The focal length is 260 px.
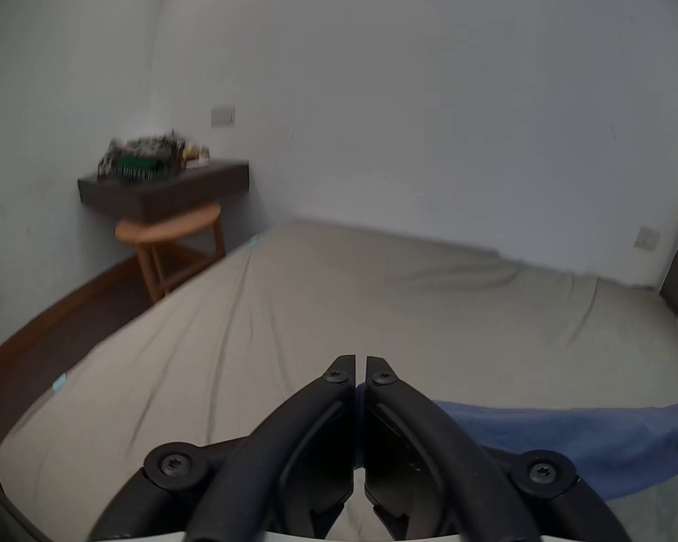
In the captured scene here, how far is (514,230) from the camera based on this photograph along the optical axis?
2.970ft

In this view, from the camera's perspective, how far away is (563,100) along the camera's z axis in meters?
0.583

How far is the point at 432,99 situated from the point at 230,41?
3.414 ft

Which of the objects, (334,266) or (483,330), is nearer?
(483,330)

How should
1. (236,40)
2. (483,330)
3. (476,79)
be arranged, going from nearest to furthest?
(483,330)
(476,79)
(236,40)

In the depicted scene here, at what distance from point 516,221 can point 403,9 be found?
0.964m

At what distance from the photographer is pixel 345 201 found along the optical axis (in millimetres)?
1115

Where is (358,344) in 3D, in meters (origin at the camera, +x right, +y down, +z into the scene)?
(0.041, 0.164, 0.574)

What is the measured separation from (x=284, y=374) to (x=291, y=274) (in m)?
0.367

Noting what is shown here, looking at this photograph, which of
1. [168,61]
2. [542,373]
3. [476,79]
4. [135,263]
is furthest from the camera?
[135,263]

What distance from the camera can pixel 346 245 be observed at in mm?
991

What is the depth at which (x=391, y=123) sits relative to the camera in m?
0.887

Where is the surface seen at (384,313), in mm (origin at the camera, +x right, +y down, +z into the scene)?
(114, 110, 666)

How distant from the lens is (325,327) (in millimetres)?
615

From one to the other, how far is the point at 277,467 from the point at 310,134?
1158 mm

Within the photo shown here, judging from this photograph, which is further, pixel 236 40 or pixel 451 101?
pixel 236 40

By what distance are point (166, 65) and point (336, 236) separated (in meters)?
1.569

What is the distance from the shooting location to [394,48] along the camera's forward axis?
2.400 ft

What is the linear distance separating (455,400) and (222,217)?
1.448m

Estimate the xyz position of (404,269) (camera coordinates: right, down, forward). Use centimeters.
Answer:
(21.3, -0.2, 85.0)

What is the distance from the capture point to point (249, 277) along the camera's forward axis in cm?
76.9

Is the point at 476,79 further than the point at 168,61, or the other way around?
the point at 168,61

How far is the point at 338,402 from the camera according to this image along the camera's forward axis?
0.266 feet
